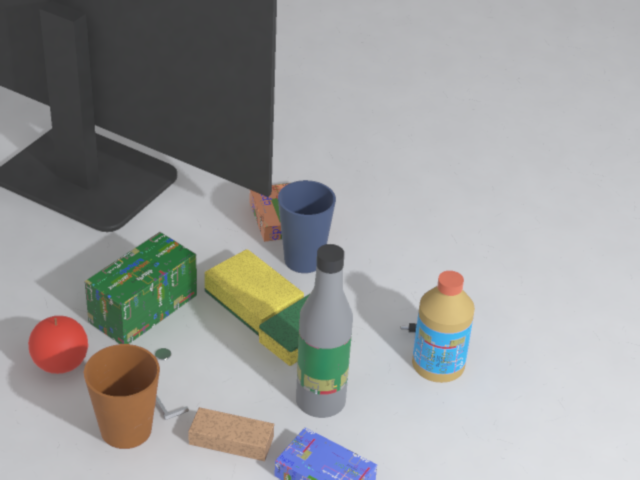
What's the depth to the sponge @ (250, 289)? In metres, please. 1.66 meters
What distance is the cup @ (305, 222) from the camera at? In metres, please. 1.67 meters
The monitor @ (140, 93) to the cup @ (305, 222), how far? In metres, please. 0.28 meters
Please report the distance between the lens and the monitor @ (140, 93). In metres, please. 1.71 meters
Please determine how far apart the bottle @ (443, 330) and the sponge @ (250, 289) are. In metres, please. 0.26 meters
